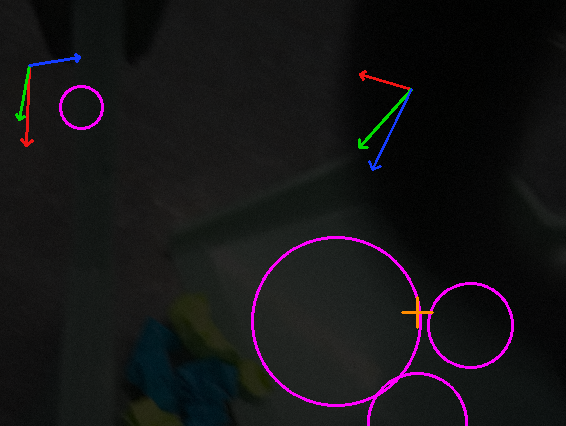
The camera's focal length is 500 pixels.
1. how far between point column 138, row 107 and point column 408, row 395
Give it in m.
0.169
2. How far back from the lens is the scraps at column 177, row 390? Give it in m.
0.183
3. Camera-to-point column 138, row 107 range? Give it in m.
0.252
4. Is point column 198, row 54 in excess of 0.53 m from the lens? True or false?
False
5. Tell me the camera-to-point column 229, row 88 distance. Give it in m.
0.272
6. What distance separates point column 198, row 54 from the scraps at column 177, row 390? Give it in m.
0.167
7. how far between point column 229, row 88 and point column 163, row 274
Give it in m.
0.102
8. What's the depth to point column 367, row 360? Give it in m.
0.217
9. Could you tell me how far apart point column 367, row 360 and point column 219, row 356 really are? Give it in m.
0.060
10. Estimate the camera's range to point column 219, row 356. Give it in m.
0.193
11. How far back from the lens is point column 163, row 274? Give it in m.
0.213
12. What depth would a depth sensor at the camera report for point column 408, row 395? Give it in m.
0.214
